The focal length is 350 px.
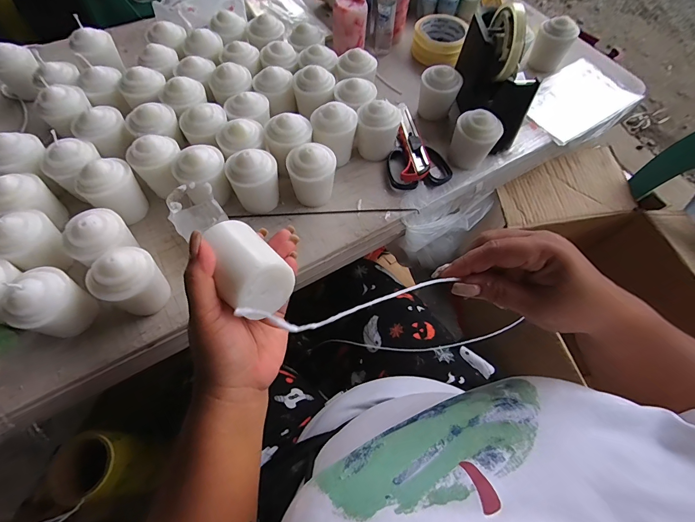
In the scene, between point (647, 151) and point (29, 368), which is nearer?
point (29, 368)

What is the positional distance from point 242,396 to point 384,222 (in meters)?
0.269

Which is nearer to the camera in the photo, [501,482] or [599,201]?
[501,482]

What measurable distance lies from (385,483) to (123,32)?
77.9cm

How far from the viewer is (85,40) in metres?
0.492

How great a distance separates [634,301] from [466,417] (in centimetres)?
16.4

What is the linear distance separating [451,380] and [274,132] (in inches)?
14.78

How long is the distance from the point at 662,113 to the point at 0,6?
294.3 cm

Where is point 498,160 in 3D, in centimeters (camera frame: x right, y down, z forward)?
(21.4, -14.3, 50.0)

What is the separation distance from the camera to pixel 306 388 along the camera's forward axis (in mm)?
511

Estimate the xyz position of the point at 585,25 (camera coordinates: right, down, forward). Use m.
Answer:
(1.432, -1.414, 2.126)

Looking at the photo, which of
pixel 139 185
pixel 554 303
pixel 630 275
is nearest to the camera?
pixel 554 303

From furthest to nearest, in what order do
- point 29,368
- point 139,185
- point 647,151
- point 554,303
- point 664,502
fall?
point 647,151
point 139,185
point 29,368
point 554,303
point 664,502

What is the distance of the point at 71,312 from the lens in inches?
12.88

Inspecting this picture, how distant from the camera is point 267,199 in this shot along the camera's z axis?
0.419 metres

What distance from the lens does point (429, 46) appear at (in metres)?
0.597

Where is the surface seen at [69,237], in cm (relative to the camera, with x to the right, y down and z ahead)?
(-26.9, -2.2, 33.8)

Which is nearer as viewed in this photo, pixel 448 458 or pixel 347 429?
pixel 448 458

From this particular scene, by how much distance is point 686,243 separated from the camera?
0.613 m

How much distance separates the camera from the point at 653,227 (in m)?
0.596

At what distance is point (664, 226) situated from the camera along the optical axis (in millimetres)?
606

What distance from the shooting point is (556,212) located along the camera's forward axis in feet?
1.962

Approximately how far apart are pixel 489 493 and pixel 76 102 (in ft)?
1.923
